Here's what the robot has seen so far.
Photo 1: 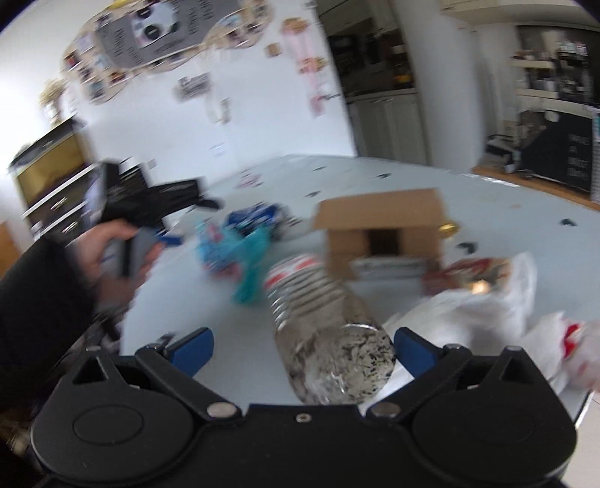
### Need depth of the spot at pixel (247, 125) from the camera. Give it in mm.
1093 millimetres

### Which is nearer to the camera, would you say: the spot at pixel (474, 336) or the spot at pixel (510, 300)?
the spot at pixel (510, 300)

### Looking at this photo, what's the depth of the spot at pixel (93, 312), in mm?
244 millimetres

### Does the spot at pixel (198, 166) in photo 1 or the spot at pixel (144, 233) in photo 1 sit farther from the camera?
the spot at pixel (198, 166) in photo 1

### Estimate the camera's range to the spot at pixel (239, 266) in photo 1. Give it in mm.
394 millimetres

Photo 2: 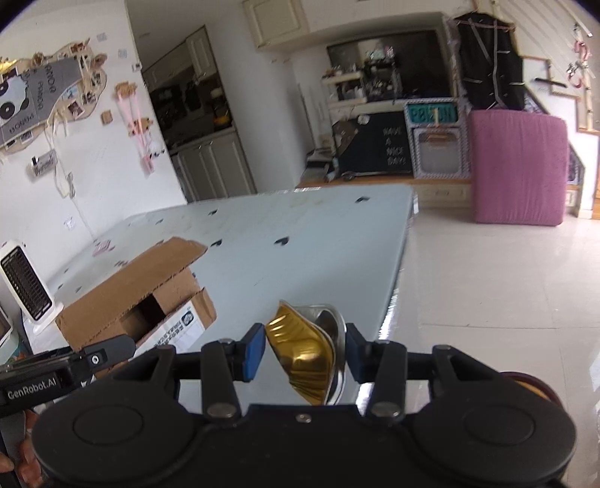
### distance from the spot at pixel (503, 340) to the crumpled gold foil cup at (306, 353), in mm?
1193 millimetres

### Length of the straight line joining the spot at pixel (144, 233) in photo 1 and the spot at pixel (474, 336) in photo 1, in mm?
360 millimetres

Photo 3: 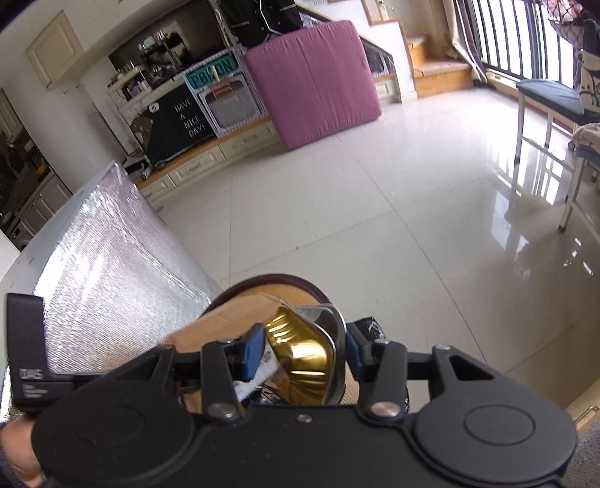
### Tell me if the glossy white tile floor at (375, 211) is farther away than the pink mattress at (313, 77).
no

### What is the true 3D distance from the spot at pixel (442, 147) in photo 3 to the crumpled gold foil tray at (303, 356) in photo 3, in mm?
1588 millimetres

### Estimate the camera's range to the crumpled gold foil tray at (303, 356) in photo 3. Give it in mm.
122 millimetres

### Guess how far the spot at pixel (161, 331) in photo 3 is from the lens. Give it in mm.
463 millimetres

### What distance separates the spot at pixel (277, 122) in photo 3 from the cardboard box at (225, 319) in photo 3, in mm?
1711 millimetres

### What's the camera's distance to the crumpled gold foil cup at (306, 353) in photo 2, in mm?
123 millimetres

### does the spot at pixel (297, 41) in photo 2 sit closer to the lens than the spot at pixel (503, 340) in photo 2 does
no

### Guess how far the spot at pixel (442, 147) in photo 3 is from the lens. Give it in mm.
1339 millimetres

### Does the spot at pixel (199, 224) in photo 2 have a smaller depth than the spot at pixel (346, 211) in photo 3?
yes

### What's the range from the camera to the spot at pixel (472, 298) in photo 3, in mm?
789 millimetres

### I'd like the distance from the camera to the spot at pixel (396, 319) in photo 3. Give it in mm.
847 millimetres

